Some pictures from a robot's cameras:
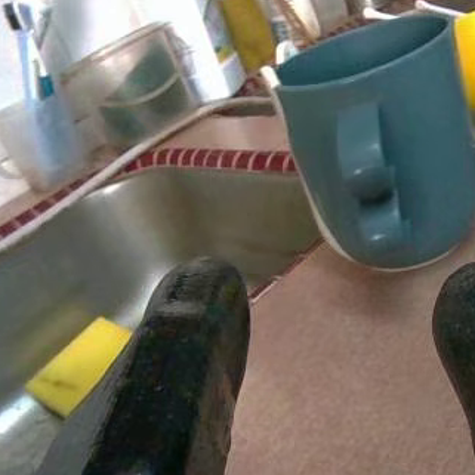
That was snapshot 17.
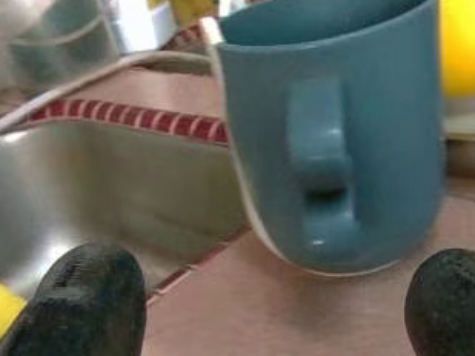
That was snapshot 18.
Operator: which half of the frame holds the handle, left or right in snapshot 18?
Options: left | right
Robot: right
